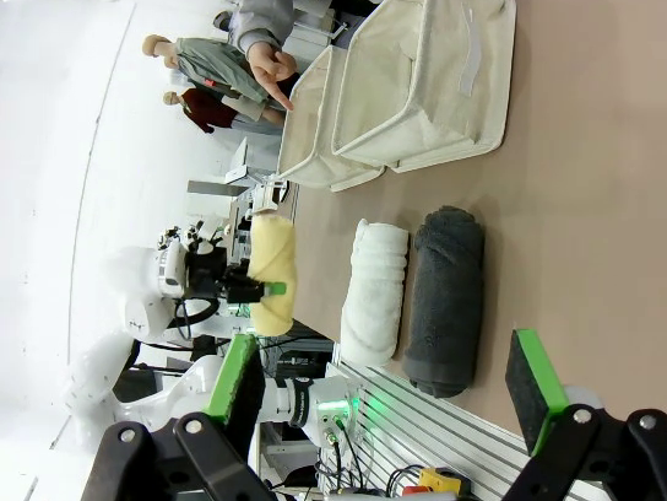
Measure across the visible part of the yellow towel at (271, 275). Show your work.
True size: about 8.1 cm
Endpoints: (249, 275), (296, 275)
Size in the image = 296 - 249 = 47 px
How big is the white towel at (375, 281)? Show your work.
True size: about 20.7 cm
Endpoints: (364, 365), (384, 224)
Size in the image = sqrt((384 - 364)^2 + (365 - 224)^2) = 142 px
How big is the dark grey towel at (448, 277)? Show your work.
True size: about 21.5 cm
Endpoints: (437, 397), (455, 207)
Size in the image = sqrt((455 - 437)^2 + (397 - 207)^2) = 191 px
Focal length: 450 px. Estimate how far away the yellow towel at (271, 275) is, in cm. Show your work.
Depth = focal length * true size / size in the image = 450 * 8.1 / 47 = 77.6 cm
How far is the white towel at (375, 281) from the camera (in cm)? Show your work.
Depth = focal length * true size / size in the image = 450 * 20.7 / 142 = 65.6 cm
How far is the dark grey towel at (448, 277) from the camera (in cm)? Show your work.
Depth = focal length * true size / size in the image = 450 * 21.5 / 191 = 50.7 cm
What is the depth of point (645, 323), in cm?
31.3
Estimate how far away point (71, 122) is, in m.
4.114
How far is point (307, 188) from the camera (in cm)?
122.9
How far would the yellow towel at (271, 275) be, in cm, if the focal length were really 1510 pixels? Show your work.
Depth = focal length * true size / size in the image = 1510 * 8.1 / 47 = 260.2 cm
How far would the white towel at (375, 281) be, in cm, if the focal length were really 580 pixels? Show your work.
Depth = focal length * true size / size in the image = 580 * 20.7 / 142 = 84.5 cm
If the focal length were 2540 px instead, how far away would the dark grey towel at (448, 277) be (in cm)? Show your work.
Depth = focal length * true size / size in the image = 2540 * 21.5 / 191 = 285.9 cm
